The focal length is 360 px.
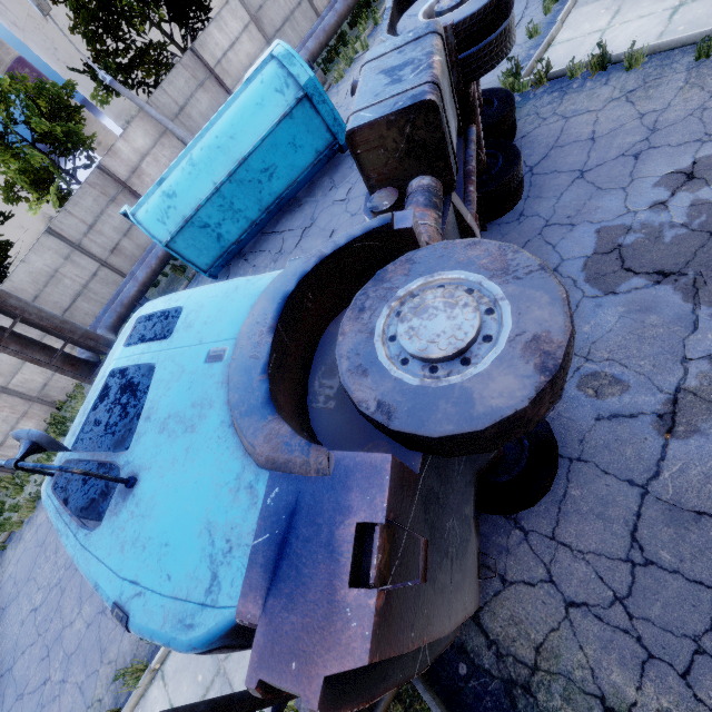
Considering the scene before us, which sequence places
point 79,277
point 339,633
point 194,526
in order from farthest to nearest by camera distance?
point 79,277 > point 194,526 > point 339,633

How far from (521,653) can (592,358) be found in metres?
3.00

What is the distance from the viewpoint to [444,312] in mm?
1924

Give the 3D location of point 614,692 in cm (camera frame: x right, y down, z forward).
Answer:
(203, 264, 279)

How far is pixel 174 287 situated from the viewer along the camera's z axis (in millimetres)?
13359

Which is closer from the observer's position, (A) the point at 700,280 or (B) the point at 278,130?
(A) the point at 700,280

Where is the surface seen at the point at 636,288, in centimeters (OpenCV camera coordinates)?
(321, -77, 407)

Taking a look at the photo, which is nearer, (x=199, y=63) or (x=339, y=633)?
(x=339, y=633)

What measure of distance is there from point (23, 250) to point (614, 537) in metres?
83.9

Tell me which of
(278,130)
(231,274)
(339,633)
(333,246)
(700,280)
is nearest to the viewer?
(339,633)

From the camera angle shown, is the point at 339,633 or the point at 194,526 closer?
the point at 339,633

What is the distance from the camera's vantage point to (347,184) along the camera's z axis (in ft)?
30.4

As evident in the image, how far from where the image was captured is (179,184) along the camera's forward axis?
29.3ft

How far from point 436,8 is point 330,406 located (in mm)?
4666

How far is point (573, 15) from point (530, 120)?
9.60 ft

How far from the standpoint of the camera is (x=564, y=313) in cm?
168

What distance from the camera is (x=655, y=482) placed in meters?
3.19

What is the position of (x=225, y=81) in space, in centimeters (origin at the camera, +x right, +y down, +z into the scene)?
(-536, -1125, 1461)

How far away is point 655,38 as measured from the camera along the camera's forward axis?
5609 mm

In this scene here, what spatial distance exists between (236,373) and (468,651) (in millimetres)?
3508

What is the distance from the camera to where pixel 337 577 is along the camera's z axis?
1458 millimetres

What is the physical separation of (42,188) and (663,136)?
22435 mm

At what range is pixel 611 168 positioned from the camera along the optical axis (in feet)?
16.4
